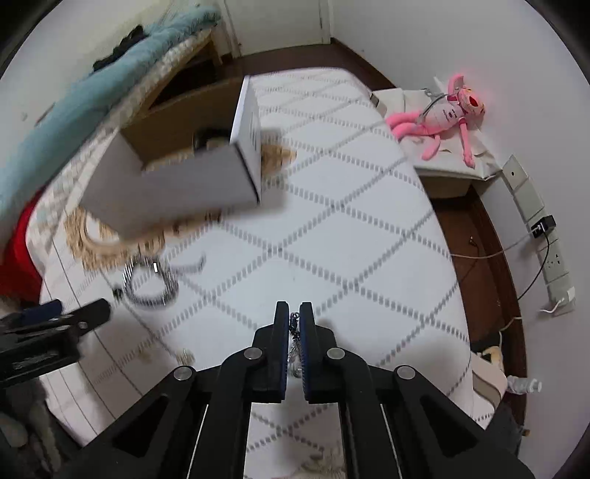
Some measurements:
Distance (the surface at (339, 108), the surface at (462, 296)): 60.6 centimeters
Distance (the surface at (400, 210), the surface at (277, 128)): 16.5 centimeters
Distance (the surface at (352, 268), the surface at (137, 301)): 19.2 centimeters
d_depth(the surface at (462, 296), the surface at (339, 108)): 27.9 centimeters
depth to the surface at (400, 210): 17.6 centimeters
